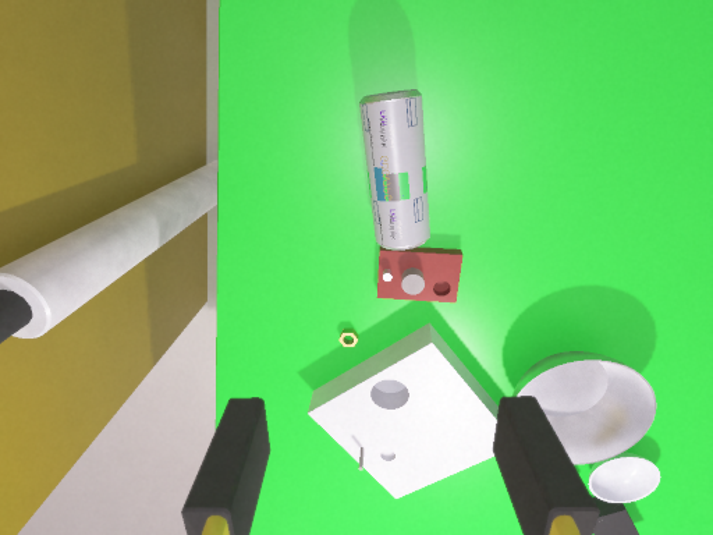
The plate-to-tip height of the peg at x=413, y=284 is 1.6cm.
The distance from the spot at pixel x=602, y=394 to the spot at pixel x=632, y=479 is 15.2cm.
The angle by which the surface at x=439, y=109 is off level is 0 degrees.
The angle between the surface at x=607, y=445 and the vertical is 19 degrees.
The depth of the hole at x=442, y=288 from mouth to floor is 1.0cm.
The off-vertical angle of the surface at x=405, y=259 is 89 degrees.
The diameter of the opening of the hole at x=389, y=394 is 4.4cm.
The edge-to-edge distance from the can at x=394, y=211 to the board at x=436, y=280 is 1.3cm.
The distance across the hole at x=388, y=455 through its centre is 1.9cm.
